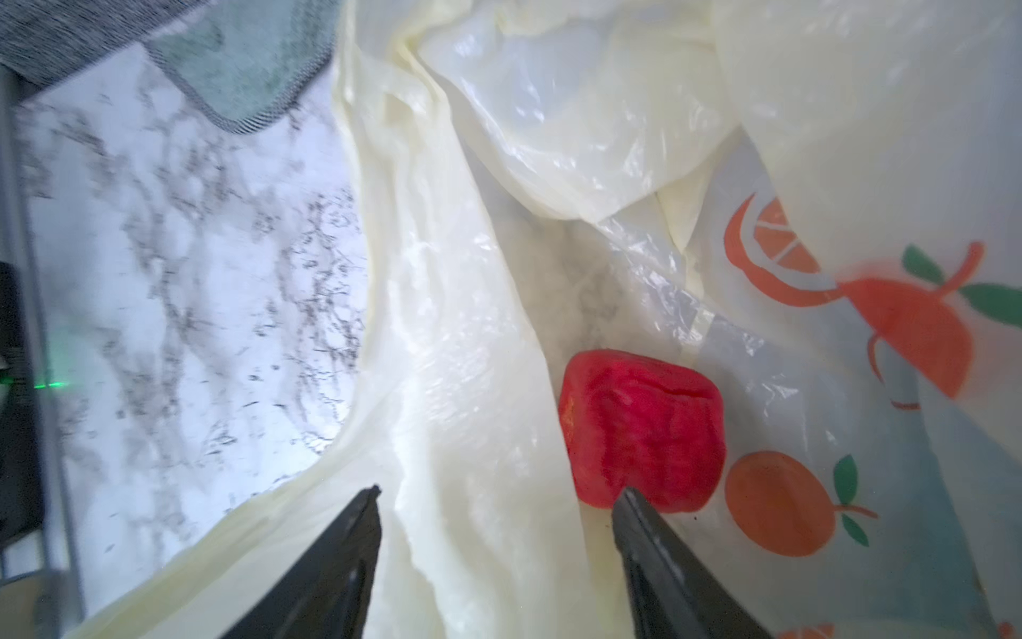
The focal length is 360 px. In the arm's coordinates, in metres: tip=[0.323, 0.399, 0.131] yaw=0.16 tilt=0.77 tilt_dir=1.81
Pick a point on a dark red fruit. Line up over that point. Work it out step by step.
Dark red fruit: pixel (640, 409)
Where the gripper would land: (517, 473)
Offset right in the image ≈ 0.054 m
Offset up in the image ≈ 0.030 m
Image right, in the arm's axes = (cos(yaw), sin(yaw)) = (cos(0.16), sin(0.16)) = (0.987, 0.159)
Image up, in the arm's axes = (-sin(yaw), cos(yaw)) = (-0.159, 0.987)
Move = offset right × image right + offset up × image up = 0.054 × (0.987, 0.159) + 0.030 × (-0.159, 0.987) = (0.049, 0.038) m
New position = tip + move = (0.323, 0.399) + (0.049, 0.038) = (0.372, 0.437) m
Distance to move = √(0.049² + 0.038²) = 0.062 m
Lined up before the move (within 0.02 m)? 0.062 ≥ 0.02, so no
